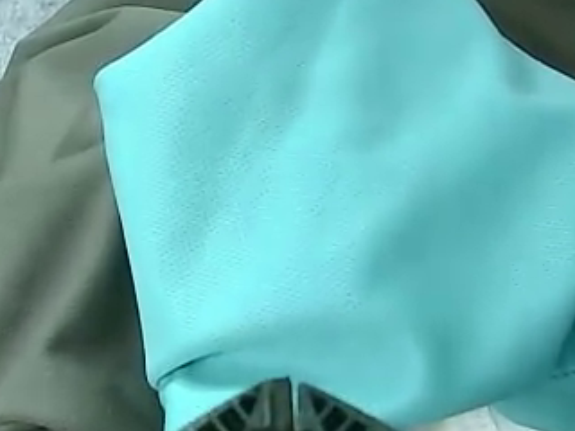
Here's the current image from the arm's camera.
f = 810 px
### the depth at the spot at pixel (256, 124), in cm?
approx. 22.3 centimetres

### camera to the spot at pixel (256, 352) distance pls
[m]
approx. 0.209 metres

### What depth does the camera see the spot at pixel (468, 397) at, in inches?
approx. 7.9 inches

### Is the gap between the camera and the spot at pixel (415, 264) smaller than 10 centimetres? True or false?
false

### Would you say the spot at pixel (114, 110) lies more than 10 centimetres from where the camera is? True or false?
true

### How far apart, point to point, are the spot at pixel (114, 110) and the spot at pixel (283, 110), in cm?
approx. 4.9 centimetres

